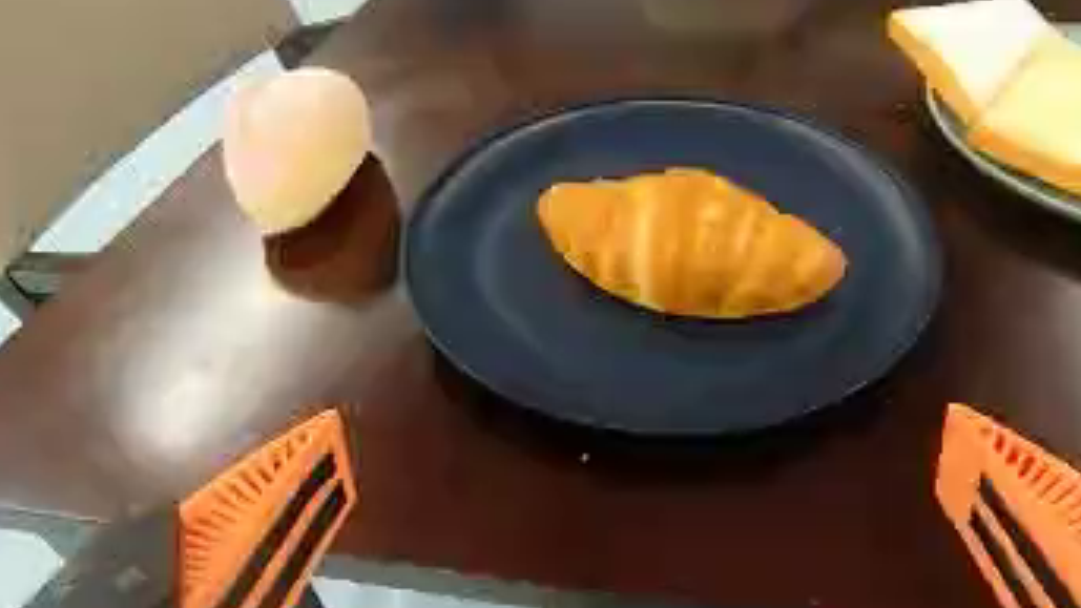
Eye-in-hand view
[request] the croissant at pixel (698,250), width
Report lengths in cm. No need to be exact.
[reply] 7 centimetres
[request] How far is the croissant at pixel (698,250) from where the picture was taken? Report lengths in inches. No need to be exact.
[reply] 13 inches
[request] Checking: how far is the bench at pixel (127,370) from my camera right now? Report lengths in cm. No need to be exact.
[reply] 32 centimetres
